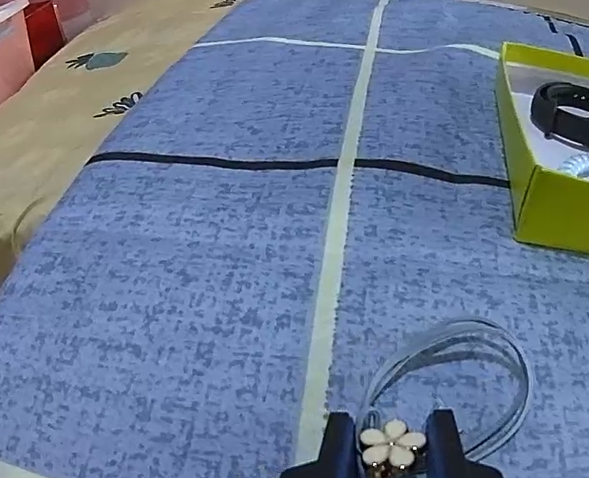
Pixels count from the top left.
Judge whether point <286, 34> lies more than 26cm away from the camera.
yes
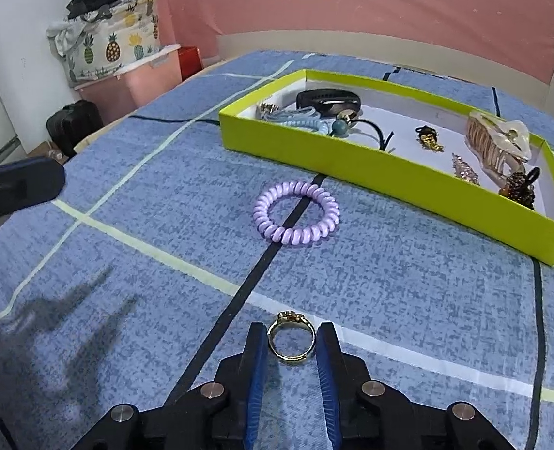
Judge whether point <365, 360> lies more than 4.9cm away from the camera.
yes
